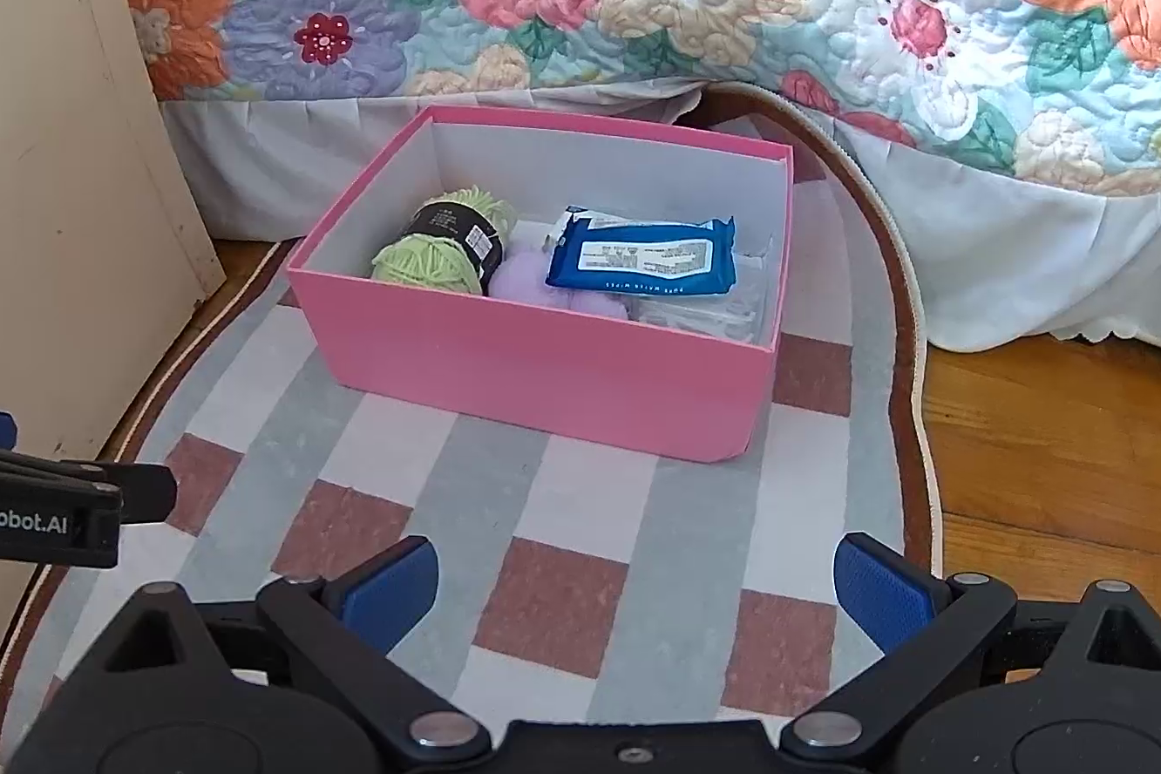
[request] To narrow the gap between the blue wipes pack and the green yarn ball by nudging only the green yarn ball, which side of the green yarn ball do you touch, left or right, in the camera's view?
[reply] left
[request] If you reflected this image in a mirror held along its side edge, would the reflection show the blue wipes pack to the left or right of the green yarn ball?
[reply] left
